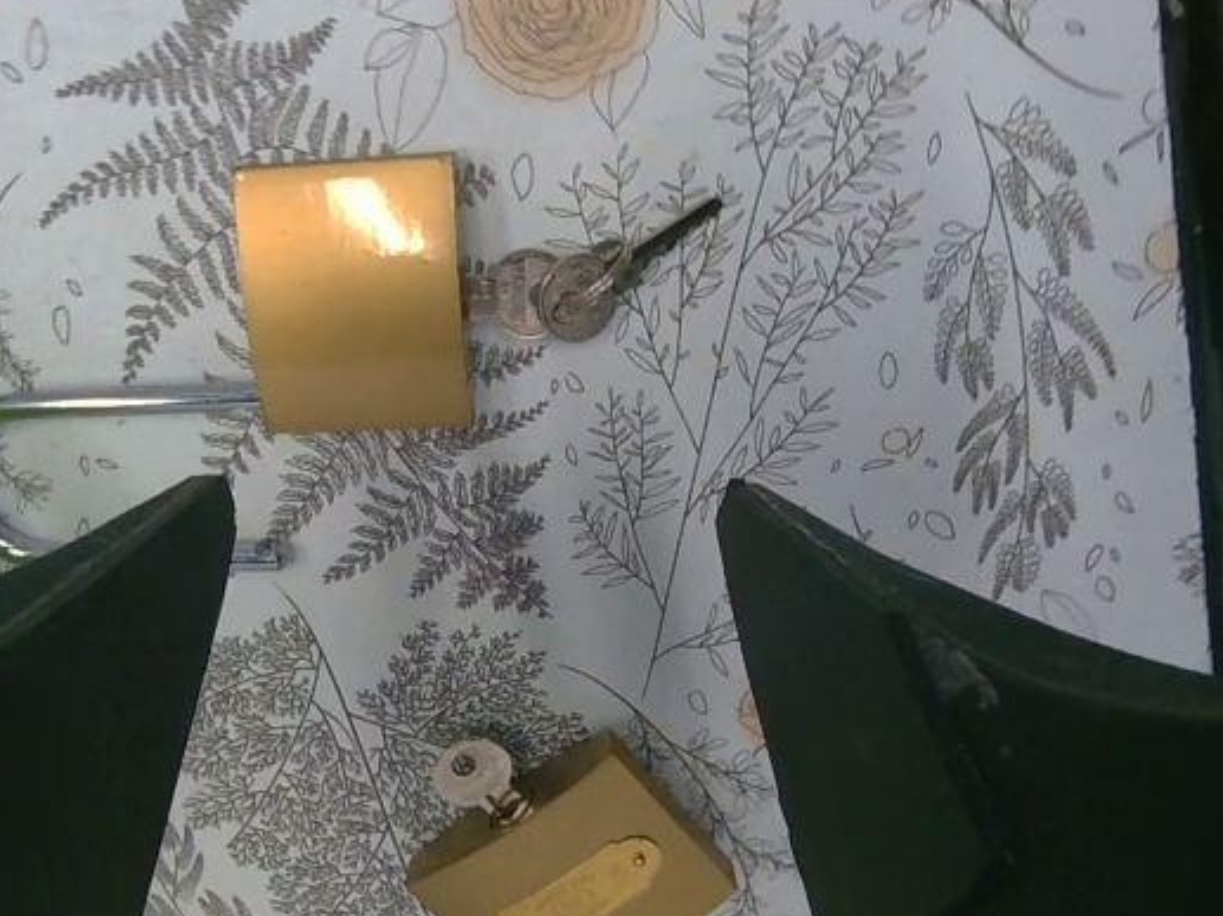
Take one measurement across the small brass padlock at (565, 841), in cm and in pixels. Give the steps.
Real span: about 6.9 cm
Endpoints: (434, 841), (710, 841)
Apparent span = 710 - 434 = 276 px
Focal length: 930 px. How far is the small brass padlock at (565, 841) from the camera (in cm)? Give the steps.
Depth = focal length * real span / apparent span = 930 * 6.9 / 276 = 23.2 cm
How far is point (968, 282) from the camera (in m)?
0.195
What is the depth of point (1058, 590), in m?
0.213
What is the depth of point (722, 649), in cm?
22.2
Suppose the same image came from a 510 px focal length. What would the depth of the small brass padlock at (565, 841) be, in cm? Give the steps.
Depth = focal length * real span / apparent span = 510 * 6.9 / 276 = 12.8 cm
